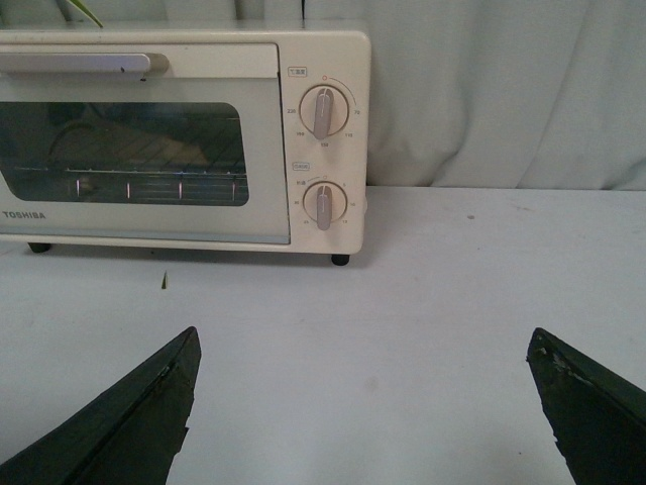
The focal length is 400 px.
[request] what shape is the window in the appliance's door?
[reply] It's a wide rectangle with rounded corners.
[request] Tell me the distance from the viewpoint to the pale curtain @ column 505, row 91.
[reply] 46.9cm.
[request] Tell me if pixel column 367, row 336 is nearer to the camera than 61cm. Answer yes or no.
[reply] Yes.
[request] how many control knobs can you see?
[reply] two knobs
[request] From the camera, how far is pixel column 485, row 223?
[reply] 46.8cm.
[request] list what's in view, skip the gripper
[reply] toaster oven, curtain, white tabletop, small green scrap, bit of a green leaf
